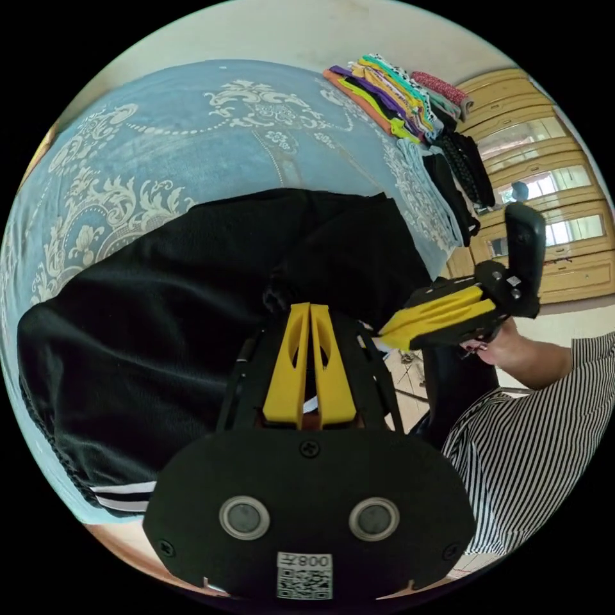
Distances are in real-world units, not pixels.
Operator: How far is the spot at (172, 341) located from the spot at (211, 164)? Reply in plain English.
Robot: About 28.3 cm.
Operator: Out of the spot at (328, 175) and the spot at (211, 164), which is closer in? Reply in plain English.
Robot: The spot at (211, 164) is the nearer one.
Operator: What's the camera depth reading for the spot at (395, 231)? Reply in plain English.
Robot: It's 34.0 cm away.
Operator: Let me know the depth of the spot at (269, 378). Reply in plain English.
Robot: Maybe 7.5 cm.
